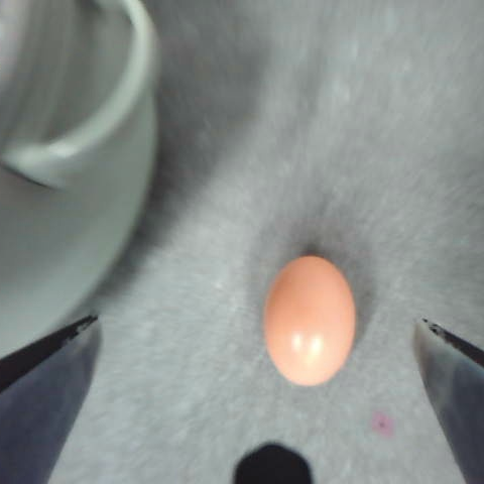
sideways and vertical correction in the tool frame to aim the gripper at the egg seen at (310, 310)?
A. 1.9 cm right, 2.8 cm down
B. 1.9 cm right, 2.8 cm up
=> A.
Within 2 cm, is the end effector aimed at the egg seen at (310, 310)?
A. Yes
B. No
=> B.
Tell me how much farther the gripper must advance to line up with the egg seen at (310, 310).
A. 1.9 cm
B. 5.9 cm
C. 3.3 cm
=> B.
